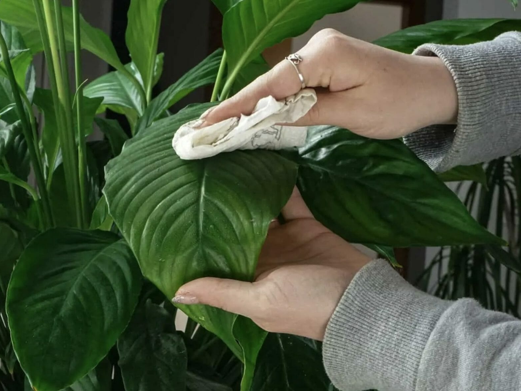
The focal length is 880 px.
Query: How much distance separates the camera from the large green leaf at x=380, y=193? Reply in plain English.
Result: Approximately 21.2 inches.
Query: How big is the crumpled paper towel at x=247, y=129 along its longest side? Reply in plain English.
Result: I'd guess 3.2 inches.
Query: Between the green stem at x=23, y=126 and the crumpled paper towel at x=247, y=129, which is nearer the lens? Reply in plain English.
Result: The crumpled paper towel, by the look of it.
